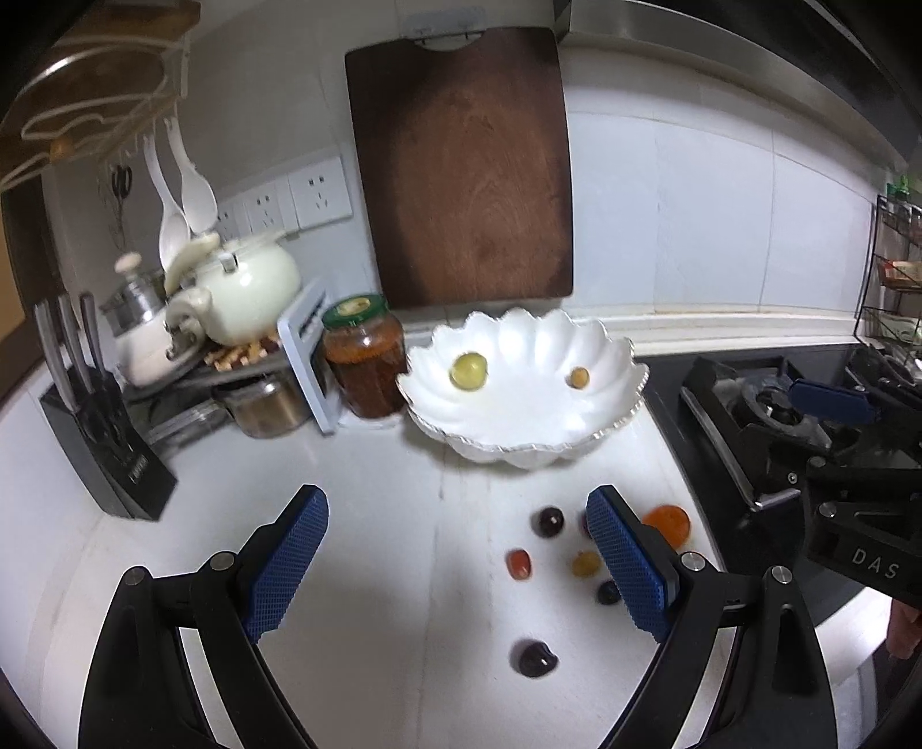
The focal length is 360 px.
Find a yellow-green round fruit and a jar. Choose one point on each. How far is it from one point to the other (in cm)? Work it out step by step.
Yellow-green round fruit: at (468, 370), depth ~ 44.1 cm
Jar: at (363, 339), depth ~ 38.9 cm
Offset across the image ~ 12.5 cm
Depth offset = 44.1 - 38.9 = 5.2 cm
Total distance = sqrt(offset across the image**2 + depth offset**2) = sqrt(12.5**2 + 5.2**2) = 13.5 cm
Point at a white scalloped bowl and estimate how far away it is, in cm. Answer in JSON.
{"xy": [526, 419], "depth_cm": 40.5}
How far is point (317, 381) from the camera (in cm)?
40.5
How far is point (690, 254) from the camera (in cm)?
44.0
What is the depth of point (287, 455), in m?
0.421
